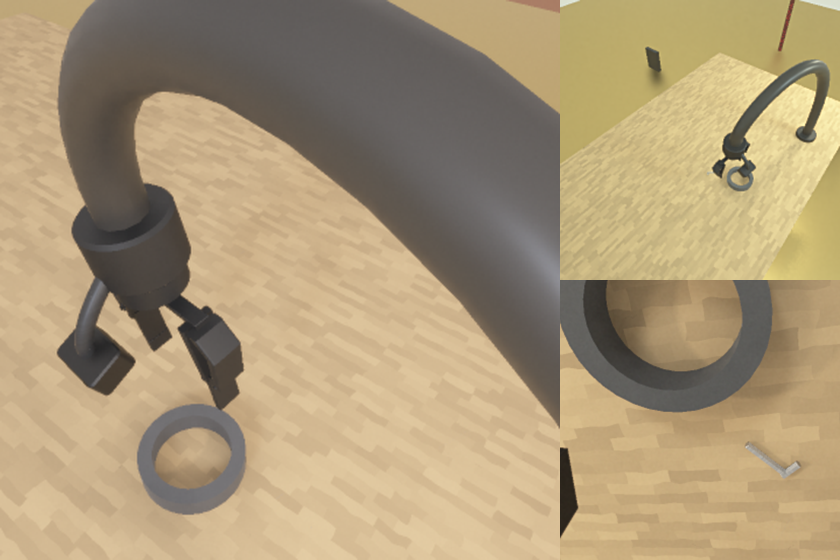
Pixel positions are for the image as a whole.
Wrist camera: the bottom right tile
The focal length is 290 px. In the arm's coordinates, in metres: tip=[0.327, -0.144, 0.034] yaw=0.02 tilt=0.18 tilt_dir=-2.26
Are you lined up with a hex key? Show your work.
Hex key: pixel (771, 462)
Spot straight below the gripper: (732, 390)
Gap right in the image ≈ 0.026 m
Gap up in the image ≈ -0.064 m
Image right, in the arm's axes = (cos(yaw), sin(yaw)) = (cos(0.02), sin(0.02)) = (1.000, 0.020)
Image up, in the arm's axes = (-sin(yaw), cos(yaw)) = (-0.020, 1.000)
Move = gap right * image right + gap up * image up = 0.026 * (1.000, 0.020) + (-0.064) * (-0.020, 1.000) = (0.027, -0.063) m
Target = tip + move = (0.327, -0.144) + (0.027, -0.063) = (0.354, -0.207) m
Length of the move = sqrt(0.027^2 + (-0.063)^2) = 0.069 m
Lined up (within 0.02 m)? 0.069 >= 0.02, so no
